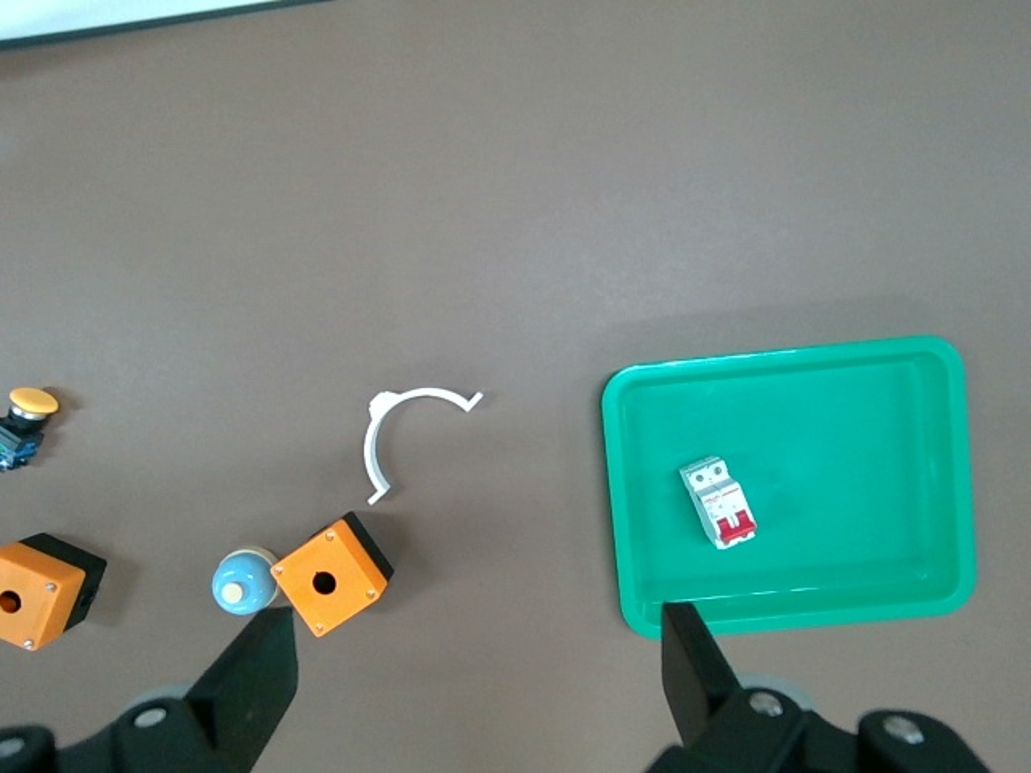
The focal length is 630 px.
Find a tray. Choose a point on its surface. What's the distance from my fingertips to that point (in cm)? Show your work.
Where the fingertips would meet: pixel (478, 616), depth ≈ 16.4 cm
Tray: pixel (843, 442), depth ≈ 59.6 cm
Forward = object depth - fingertip depth = 59.6 - 16.4 = 43.2 cm
Right of the fingertips ≈ 32.2 cm
Down from the fingertips ≈ -0.9 cm
Total distance = sqrt(forward^2 + right^2 + down^2) = sqrt(43.2^2 + 32.2^2 + (-0.9)^2) = 53.9 cm
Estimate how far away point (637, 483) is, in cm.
60.6
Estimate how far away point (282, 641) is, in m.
0.14
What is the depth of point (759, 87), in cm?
57.6
